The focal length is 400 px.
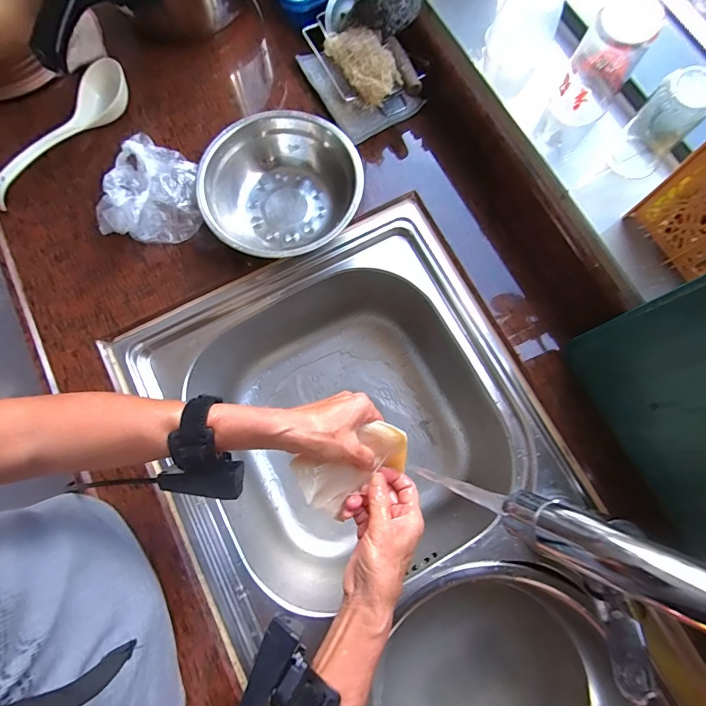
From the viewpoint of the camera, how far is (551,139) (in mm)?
463

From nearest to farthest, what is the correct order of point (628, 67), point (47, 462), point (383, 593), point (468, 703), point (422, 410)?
point (47, 462) → point (383, 593) → point (628, 67) → point (468, 703) → point (422, 410)

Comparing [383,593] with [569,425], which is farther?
[569,425]

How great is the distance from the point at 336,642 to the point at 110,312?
42.6cm

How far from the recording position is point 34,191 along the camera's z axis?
0.514 metres

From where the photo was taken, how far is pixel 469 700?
48.4 cm

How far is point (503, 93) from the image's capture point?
483 mm

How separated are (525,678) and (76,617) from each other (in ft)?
1.627

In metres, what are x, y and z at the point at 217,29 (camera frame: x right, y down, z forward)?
(-0.189, -0.450, 0.551)

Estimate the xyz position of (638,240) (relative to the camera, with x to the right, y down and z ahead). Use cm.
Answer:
(29.7, -11.7, 41.2)

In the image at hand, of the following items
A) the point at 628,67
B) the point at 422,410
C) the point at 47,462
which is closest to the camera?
the point at 47,462

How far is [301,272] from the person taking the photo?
1.660 ft

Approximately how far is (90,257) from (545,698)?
769mm

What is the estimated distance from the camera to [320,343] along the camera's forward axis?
0.671 m

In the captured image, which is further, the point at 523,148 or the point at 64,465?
the point at 523,148

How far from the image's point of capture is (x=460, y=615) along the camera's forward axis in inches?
19.77

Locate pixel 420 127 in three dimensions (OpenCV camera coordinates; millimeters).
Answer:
(93, -308, 543)

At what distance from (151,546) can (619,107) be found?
2.216 ft

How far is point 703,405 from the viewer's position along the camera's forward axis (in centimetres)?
34.5

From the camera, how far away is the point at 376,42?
47.2 cm

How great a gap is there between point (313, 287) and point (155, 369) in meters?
0.221

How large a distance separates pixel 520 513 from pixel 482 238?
396 mm
